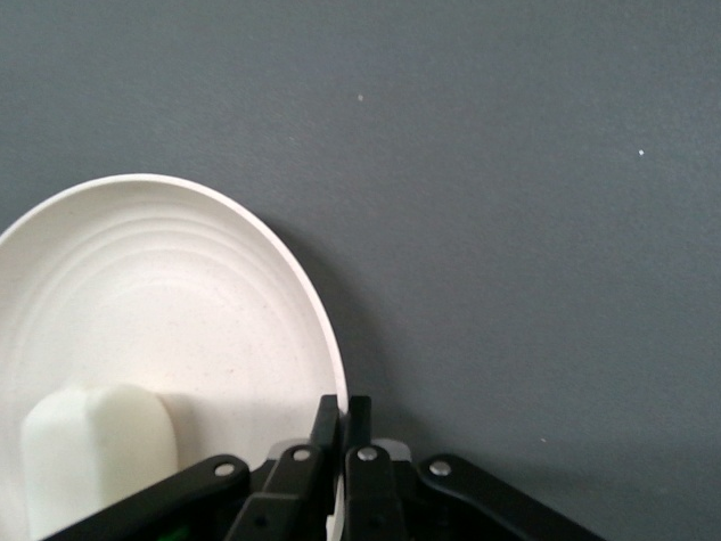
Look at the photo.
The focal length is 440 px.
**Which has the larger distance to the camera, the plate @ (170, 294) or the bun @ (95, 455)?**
the plate

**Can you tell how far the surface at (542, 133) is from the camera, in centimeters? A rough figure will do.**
17 cm

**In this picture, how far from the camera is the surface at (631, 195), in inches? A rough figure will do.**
6 in

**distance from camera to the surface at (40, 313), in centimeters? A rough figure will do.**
20 cm

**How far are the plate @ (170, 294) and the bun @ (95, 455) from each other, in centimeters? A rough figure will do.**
7 cm

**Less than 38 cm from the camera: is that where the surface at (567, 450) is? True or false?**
true

